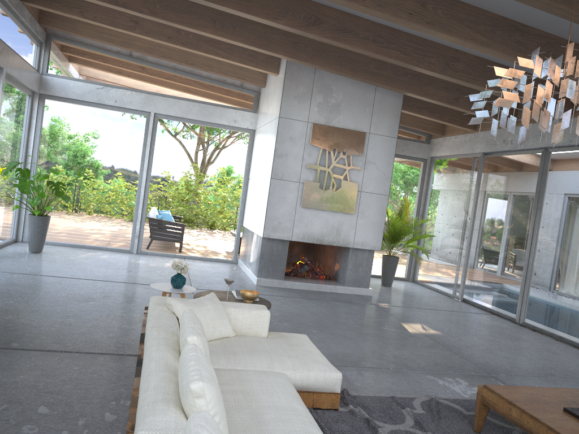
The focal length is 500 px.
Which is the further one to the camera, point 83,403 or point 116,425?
point 83,403

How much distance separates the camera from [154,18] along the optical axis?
6793 mm

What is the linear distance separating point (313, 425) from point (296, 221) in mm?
5536

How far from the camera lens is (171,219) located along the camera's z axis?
9.66 metres

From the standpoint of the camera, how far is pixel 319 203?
8.08 meters

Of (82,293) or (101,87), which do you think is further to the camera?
(101,87)

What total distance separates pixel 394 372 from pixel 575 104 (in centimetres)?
285

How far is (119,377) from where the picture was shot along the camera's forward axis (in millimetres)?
3614

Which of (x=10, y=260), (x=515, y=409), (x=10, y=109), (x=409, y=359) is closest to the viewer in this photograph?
(x=515, y=409)

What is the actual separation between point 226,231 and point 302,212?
7.91 ft

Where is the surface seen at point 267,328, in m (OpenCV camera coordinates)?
(-0.18, 0.92, 4.14)

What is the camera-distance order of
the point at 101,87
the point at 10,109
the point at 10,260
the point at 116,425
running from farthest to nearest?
1. the point at 101,87
2. the point at 10,109
3. the point at 10,260
4. the point at 116,425

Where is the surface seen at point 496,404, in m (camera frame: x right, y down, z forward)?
(1.36, 1.24, 3.30)

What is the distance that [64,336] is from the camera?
432cm

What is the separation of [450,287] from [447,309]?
1.53m

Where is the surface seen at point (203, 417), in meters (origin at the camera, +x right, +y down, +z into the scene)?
(-0.30, 0.70, 1.75)

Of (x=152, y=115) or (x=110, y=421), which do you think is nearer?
(x=110, y=421)

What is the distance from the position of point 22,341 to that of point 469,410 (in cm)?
360

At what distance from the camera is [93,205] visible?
9.31 m

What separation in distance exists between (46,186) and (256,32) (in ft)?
14.5

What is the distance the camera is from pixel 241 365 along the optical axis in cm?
338

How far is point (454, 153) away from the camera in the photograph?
389 inches

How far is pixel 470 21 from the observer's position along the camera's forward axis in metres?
5.28
